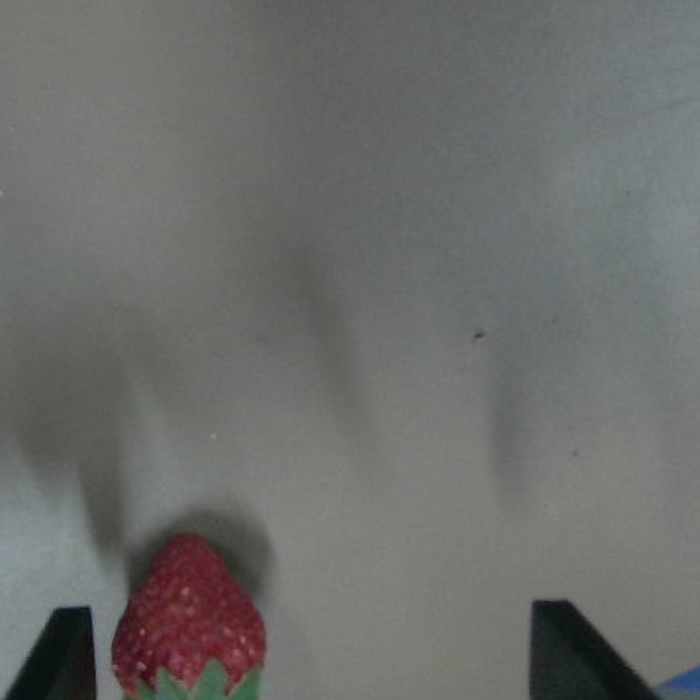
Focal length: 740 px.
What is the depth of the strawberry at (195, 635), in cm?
15.0
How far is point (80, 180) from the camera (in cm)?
14.3
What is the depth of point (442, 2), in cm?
15.0
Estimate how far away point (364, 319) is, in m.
0.165
